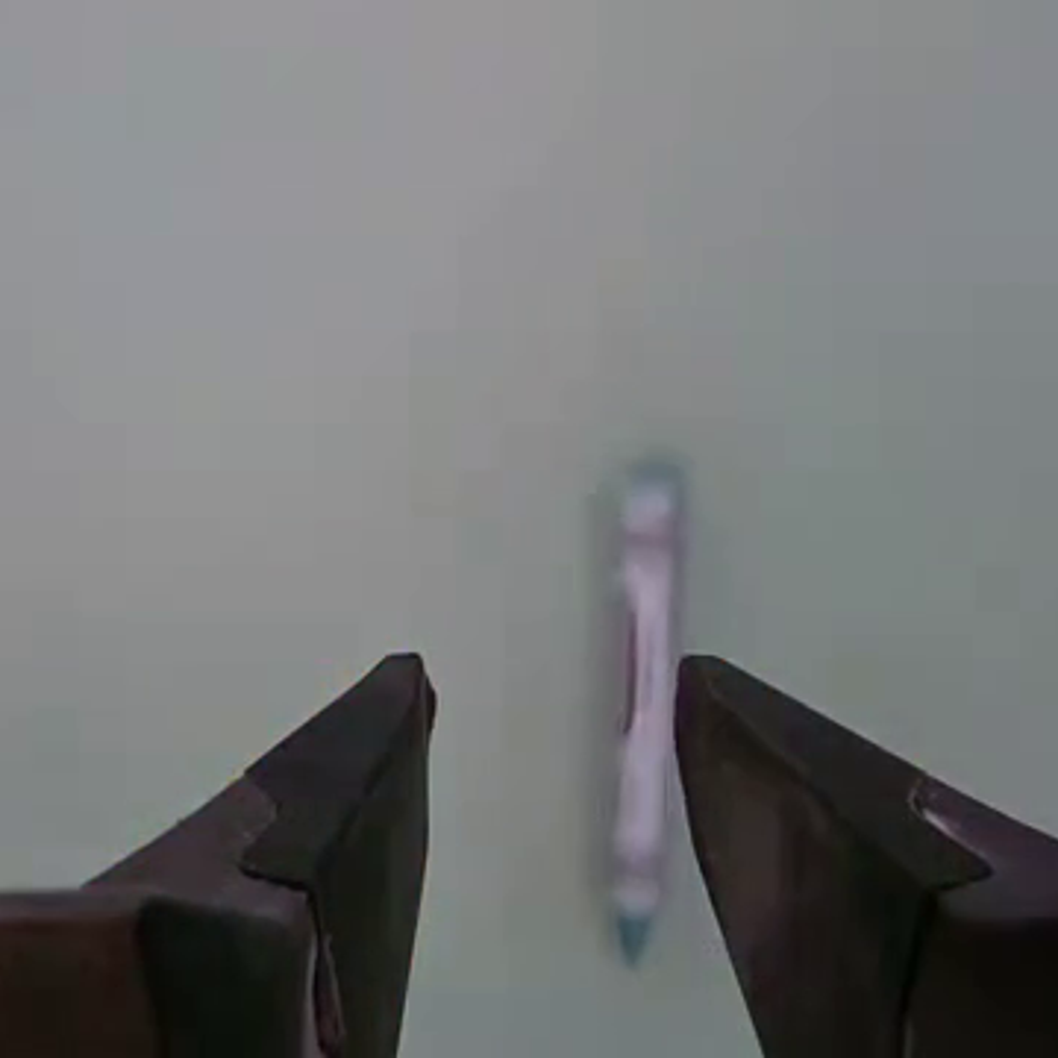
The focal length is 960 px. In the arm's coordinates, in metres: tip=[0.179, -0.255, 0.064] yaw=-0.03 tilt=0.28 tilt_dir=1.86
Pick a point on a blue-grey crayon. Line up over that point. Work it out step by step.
Blue-grey crayon: pixel (642, 706)
Going straight down, the gripper lands at: (554, 604)
Error right in the image ≈ 0.017 m
Error up in the image ≈ -0.020 m
Image right, in the arm's axes = (cos(yaw), sin(yaw)) = (cos(-0.03), sin(-0.03)) = (1.000, -0.030)
Image up, in the arm's axes = (-sin(yaw), cos(yaw)) = (0.030, 1.000)
Move = error right · image right + error up · image up = 0.017 · (1.000, -0.030) + (-0.020) · (0.030, 1.000) = (0.016, -0.021) m
Target = tip + move = (0.179, -0.255) + (0.016, -0.021) = (0.195, -0.276) m
Length of the move = √(0.016² + (-0.021)²) = 0.026 m
Already lined up (within 0.02 m)? 0.026 ≥ 0.02, so no
